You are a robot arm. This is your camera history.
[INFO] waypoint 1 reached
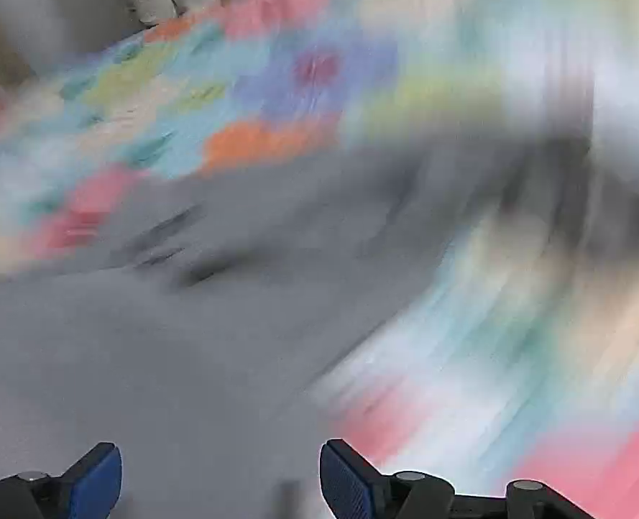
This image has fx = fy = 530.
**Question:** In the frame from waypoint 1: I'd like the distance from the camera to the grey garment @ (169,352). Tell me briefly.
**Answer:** 27.8 cm, roughly.

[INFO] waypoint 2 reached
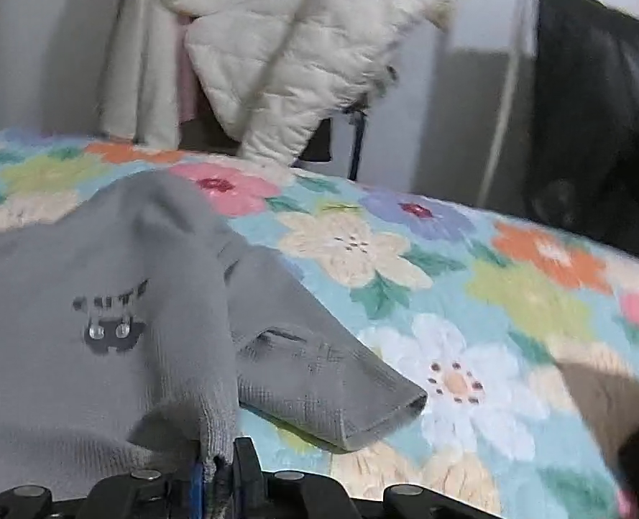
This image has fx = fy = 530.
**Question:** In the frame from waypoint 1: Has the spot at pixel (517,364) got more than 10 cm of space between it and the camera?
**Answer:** Yes.

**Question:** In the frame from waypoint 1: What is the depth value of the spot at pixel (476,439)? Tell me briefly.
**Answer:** I'd estimate 20.0 cm.

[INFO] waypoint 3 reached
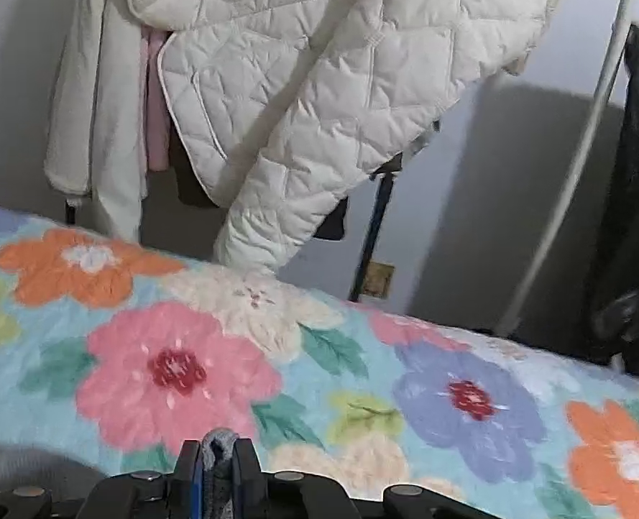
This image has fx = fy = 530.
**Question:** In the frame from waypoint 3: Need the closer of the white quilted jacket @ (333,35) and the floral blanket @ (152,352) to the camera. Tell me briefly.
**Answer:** The floral blanket.

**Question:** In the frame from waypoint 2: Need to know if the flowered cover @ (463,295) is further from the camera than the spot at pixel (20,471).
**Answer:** Yes.

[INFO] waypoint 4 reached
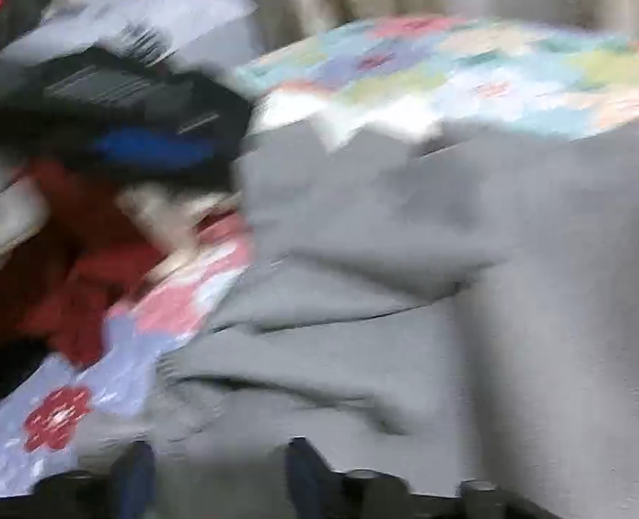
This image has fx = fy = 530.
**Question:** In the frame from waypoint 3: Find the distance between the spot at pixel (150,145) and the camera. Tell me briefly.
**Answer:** Around 65.7 cm.

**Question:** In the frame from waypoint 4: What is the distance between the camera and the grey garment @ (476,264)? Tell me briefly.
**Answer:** The camera is 24.7 cm from the grey garment @ (476,264).

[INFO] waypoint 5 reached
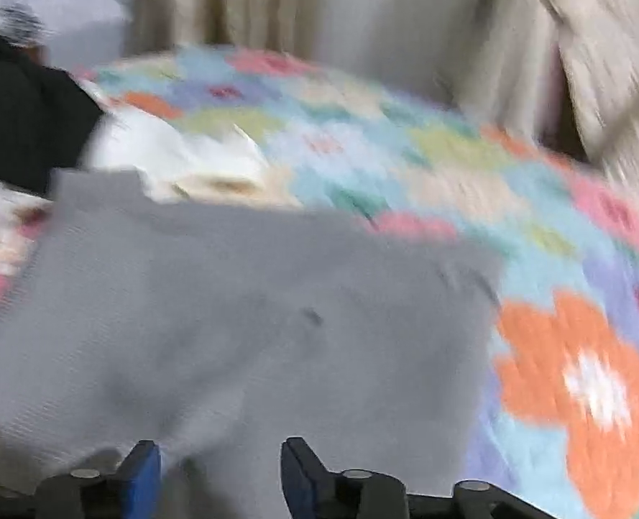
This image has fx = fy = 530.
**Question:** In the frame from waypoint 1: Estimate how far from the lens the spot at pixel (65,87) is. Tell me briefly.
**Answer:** 73.5 cm from the camera.

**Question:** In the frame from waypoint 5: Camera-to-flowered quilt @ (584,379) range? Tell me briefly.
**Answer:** It's roughly 29.4 cm from the lens.

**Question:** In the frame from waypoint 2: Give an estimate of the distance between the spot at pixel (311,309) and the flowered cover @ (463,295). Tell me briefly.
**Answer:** About 16.2 cm, straight-line.

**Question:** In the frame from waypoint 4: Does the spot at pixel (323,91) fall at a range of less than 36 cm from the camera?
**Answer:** No.

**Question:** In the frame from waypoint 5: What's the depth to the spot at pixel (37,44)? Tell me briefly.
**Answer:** Its depth is about 63.9 cm.

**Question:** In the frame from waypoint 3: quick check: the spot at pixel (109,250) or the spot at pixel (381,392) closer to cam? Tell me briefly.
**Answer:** It looks like the spot at pixel (381,392) is nearer.

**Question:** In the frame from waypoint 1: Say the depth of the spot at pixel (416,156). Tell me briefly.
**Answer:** The camera is 32.4 cm from the spot at pixel (416,156).

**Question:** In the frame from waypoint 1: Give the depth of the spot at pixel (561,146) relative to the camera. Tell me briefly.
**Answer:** Looks like 29.3 cm.

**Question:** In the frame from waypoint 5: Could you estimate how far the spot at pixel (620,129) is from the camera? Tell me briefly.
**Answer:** 78.6 cm or so.

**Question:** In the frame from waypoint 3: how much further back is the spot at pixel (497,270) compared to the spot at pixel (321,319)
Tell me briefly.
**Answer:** Something like 56.9 cm.

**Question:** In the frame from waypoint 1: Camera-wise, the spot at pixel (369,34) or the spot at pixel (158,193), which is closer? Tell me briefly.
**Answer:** It's the spot at pixel (158,193).

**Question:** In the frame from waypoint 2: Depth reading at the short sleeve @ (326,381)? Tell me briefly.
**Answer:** Close to 31.0 cm.

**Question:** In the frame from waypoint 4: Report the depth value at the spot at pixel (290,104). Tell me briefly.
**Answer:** Roughly 42.7 cm.

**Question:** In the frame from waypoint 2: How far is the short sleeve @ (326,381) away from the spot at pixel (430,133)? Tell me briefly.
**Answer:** Estimated: 101.6 cm.

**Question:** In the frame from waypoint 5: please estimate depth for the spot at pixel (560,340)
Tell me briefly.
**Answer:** The depth is 32.2 cm.

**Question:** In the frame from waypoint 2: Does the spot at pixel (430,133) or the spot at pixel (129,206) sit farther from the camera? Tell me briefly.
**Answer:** The farther one is the spot at pixel (430,133).

